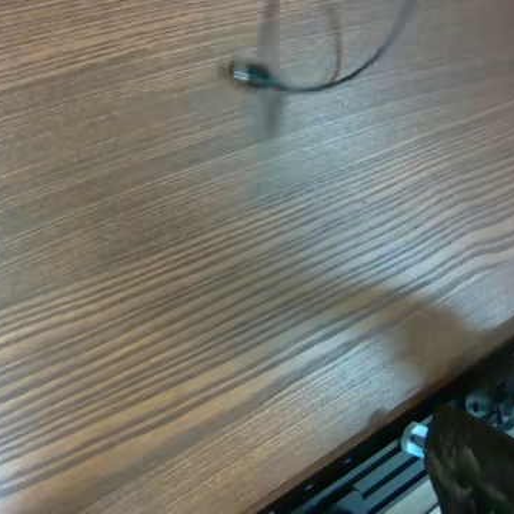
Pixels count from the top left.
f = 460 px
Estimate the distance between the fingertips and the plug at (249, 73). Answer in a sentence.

It's 28.4cm.

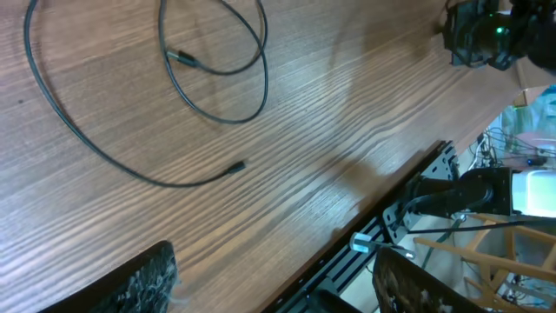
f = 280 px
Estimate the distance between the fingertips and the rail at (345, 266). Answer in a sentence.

It's 36.0cm.

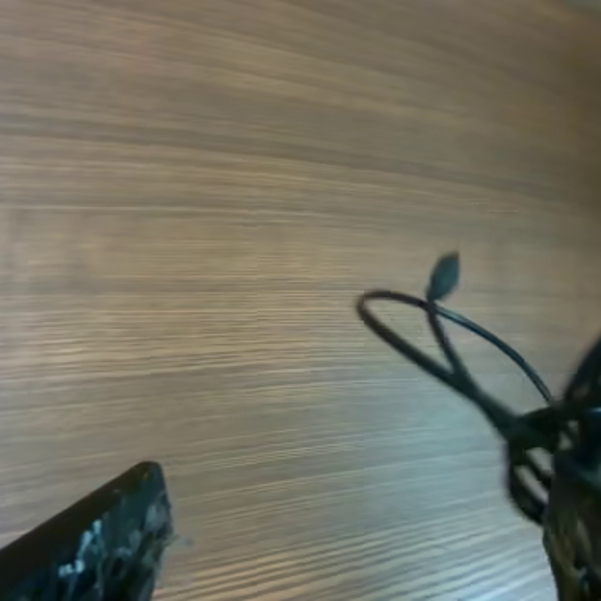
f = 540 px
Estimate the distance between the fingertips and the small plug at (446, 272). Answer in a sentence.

It's 38.1cm.

